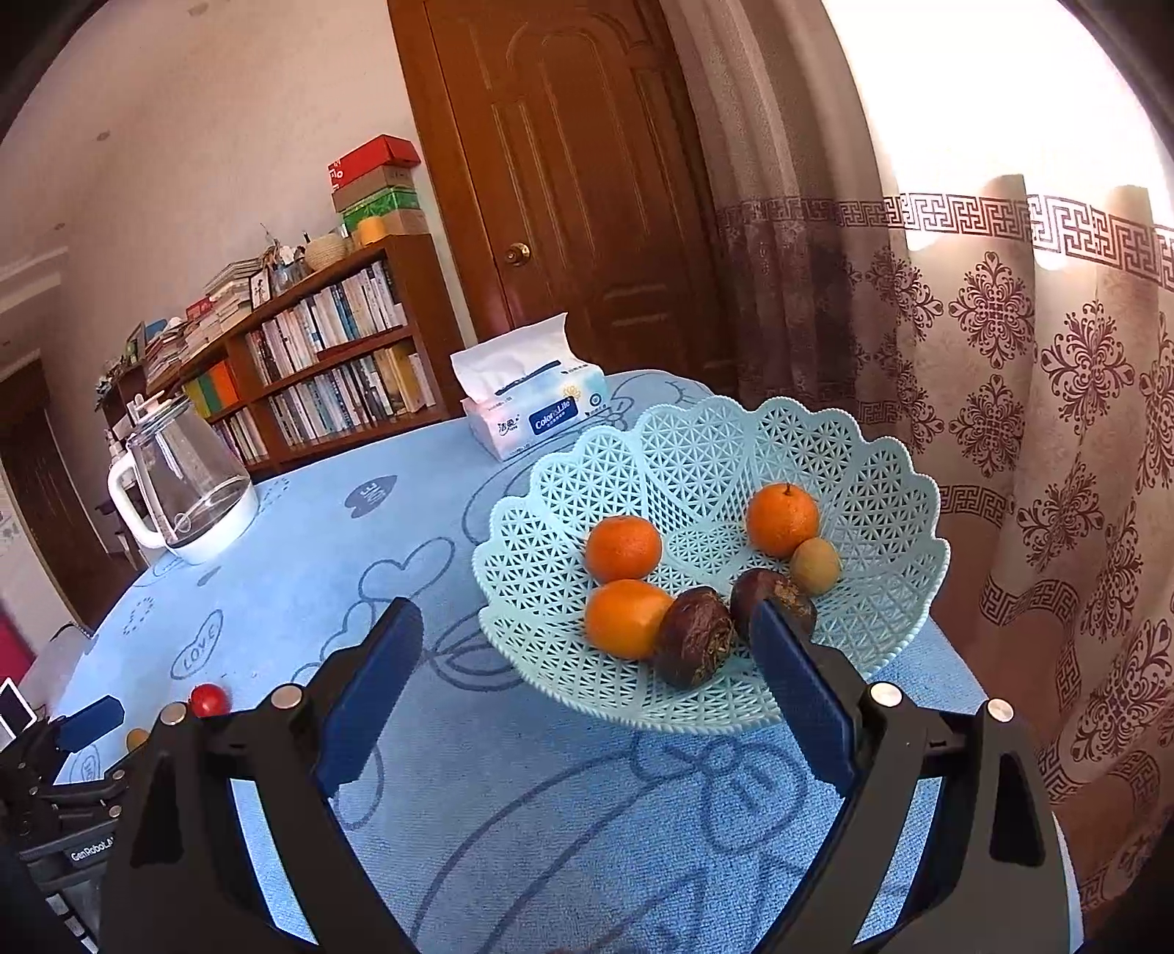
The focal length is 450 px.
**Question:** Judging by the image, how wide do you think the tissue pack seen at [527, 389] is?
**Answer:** Something like 13.1 cm.

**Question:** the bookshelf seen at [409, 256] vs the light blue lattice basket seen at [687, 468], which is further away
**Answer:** My answer is the bookshelf.

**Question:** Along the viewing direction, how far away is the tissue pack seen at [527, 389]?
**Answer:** The camera is 41.7 cm from the tissue pack seen at [527, 389].

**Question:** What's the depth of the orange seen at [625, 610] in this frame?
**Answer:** 18.4 cm.

